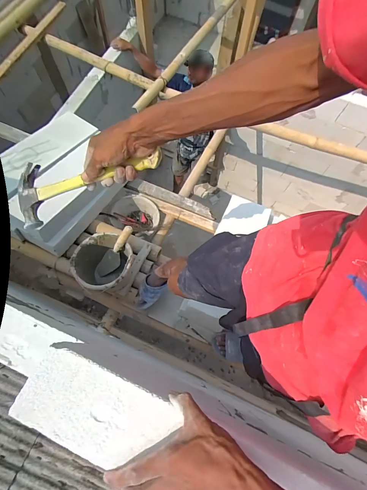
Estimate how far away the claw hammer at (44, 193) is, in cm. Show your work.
Edges: (18, 180), (158, 165)
Real size parallel to the image plane ≈ 24.4 cm
Apparent size = √((158 − 18)² + (180 − 165)²) = 141 px
Focal length ≈ 270 px
Depth = focal length × real size / apparent size = 270 × 24.4 / 141 = 46.7 cm
